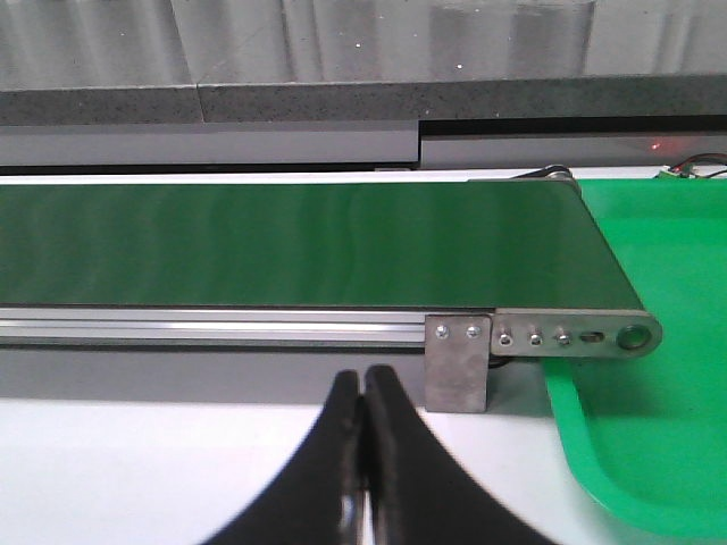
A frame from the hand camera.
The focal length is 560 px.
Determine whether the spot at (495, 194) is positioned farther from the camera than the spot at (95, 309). yes
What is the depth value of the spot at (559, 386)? Estimated at 29 centimeters.
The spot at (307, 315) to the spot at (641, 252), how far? That's roughly 29 centimeters.
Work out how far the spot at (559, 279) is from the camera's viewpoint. It's about 30 centimeters away.
